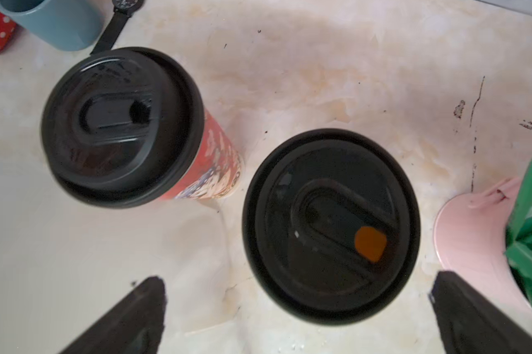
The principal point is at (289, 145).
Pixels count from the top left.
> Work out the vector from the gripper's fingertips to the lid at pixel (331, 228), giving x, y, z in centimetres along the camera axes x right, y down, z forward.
(1.6, -1.3, 3.4)
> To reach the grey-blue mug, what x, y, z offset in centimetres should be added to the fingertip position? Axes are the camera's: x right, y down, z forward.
(-27.8, -19.0, 21.9)
